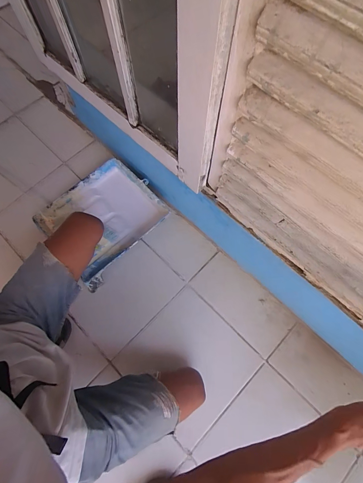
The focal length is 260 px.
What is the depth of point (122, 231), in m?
0.837
